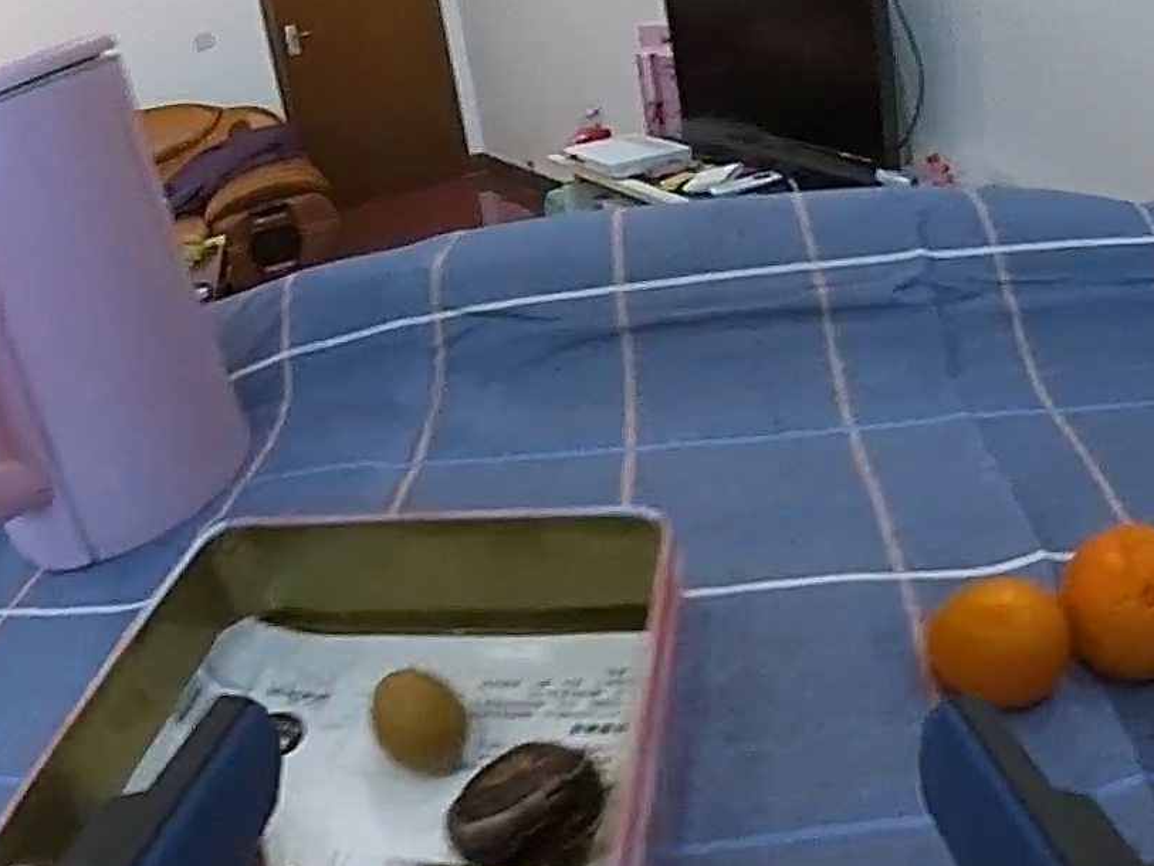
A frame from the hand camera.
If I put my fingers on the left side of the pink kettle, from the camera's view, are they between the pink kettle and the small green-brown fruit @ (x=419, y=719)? No.
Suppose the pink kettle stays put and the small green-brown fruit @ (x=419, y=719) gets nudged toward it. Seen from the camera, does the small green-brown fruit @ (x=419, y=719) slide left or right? Left.
